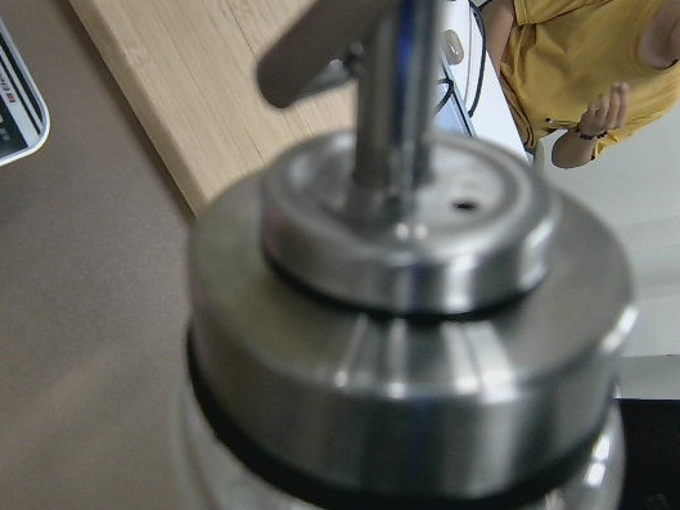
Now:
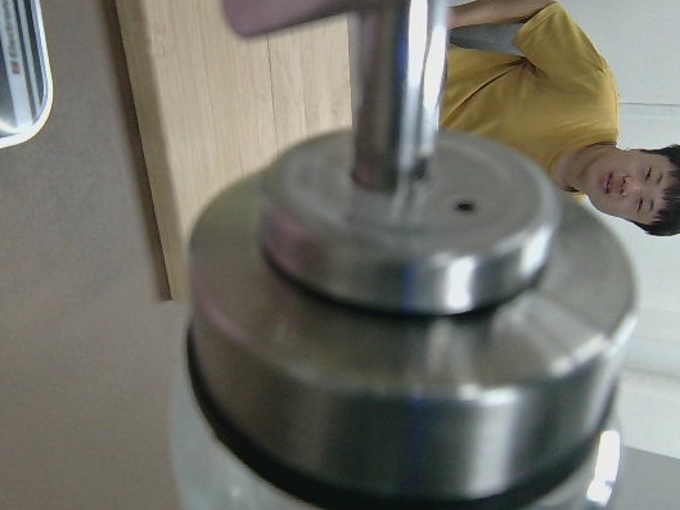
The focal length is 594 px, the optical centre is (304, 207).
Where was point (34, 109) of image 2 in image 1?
[36, 125]
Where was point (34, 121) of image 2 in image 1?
[39, 134]
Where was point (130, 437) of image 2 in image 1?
hidden
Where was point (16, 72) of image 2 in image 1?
[12, 101]
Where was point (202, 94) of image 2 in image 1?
[189, 87]
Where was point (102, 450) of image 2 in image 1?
hidden
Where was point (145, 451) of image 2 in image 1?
hidden
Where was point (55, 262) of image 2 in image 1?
[105, 250]
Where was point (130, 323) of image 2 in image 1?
hidden
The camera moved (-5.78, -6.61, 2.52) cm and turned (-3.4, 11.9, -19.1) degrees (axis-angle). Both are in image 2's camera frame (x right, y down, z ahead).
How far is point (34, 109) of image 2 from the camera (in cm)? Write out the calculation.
Same point in image 1: (36, 125)
Lens distortion: small
With the camera's turn undone = (36, 125) rotated by (3.4, -11.9, 19.1) degrees = (-77, -41)
Parallax in y = -41 - 109 = -150 px
Pixels from centre = -41 - 207 = -248 px
Depth = (focal length × move down - pixels from centre × move ahead) / parallax = (594 × (-6.61) - (-248) × 2.52) / (-150) = (-3926.34 - (-624.96)) / (-150) = -3301.38 / (-150) = 22.0 cm
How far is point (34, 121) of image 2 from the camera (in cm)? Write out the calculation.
Same point in image 1: (39, 134)
Lens distortion: small
With the camera's turn undone = (39, 134) rotated by (3.4, -11.9, 19.1) degrees = (-77, -29)
Parallax in y = -29 - 121 = -150 px
Pixels from centre = -29 - 207 = -236 px
Depth = (focal length × move down - pixels from centre × move ahead) / parallax = (594 × (-6.61) - (-236) × 2.52) / (-150) = (-3926.34 - (-594.72)) / (-150) = -3331.62 / (-150) = 22.2 cm
